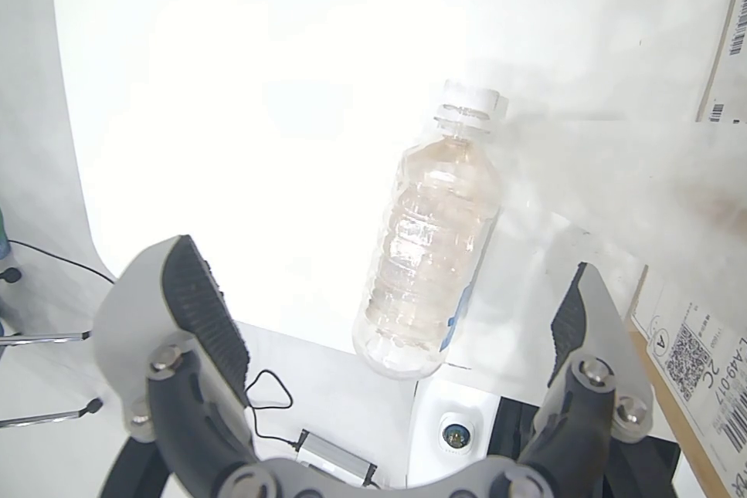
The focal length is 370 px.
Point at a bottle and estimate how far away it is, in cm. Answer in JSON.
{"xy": [446, 186], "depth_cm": 19.5}
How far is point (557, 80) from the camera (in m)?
0.208
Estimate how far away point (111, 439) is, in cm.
155.6
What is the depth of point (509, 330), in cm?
27.4
